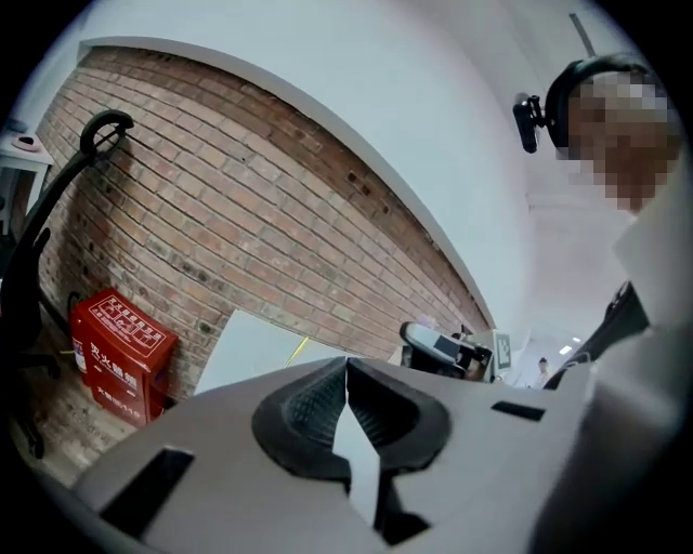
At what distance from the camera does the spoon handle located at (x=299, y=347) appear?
From where the picture was taken, the spoon handle located at (x=299, y=347) is about 548 millimeters away.
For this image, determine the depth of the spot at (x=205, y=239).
The distance from the camera to the spot at (x=205, y=239) is 433 millimeters.
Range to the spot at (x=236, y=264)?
The spot at (x=236, y=264) has a depth from the camera of 491 millimeters.
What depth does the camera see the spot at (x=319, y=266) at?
The range from the camera to the spot at (x=319, y=266) is 608 millimeters.
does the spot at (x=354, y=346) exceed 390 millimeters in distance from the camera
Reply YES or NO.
YES
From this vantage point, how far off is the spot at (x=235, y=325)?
The spot at (x=235, y=325) appears at a camera distance of 432 millimeters.
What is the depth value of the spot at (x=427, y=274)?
The depth of the spot at (x=427, y=274) is 846 millimeters.
